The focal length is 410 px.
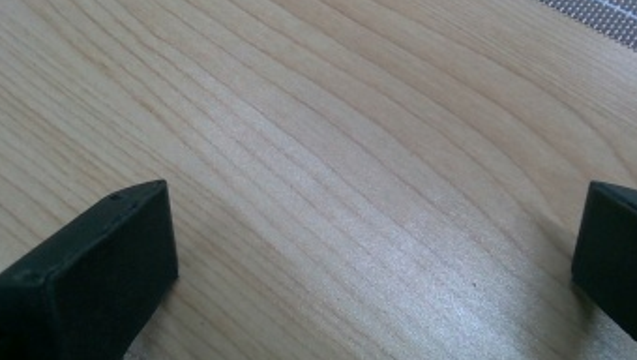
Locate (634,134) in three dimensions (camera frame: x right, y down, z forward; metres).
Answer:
(0.088, -0.013, 0.108)

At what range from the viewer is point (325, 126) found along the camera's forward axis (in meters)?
0.113

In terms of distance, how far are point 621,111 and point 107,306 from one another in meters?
0.133

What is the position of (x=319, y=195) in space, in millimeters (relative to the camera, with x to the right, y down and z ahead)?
(0, 4, 104)

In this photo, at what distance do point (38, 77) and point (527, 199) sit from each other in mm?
144

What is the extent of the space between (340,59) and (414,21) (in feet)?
0.094

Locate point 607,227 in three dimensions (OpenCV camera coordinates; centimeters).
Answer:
(5.4, 0.9, 7.3)

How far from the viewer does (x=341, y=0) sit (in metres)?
0.134

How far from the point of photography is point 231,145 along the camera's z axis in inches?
4.40

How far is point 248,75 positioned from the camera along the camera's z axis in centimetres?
12.2

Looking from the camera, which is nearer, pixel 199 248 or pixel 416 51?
pixel 199 248

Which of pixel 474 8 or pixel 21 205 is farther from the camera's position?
pixel 474 8

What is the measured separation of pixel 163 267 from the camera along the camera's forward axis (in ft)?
0.263

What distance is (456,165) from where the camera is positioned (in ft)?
0.349

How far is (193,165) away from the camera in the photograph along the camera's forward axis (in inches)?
4.31

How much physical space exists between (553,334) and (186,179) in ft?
0.311

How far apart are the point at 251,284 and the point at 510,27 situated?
4.34 inches

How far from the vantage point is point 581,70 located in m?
0.118

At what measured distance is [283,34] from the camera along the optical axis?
128mm

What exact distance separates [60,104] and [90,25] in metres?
0.031

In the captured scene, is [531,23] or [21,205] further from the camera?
[531,23]
